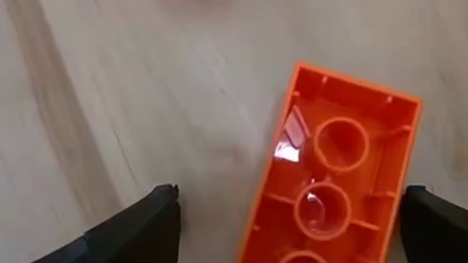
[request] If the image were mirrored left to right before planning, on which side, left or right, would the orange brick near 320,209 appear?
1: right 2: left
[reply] 2
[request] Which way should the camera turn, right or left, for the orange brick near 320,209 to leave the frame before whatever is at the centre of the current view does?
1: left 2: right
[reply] 1
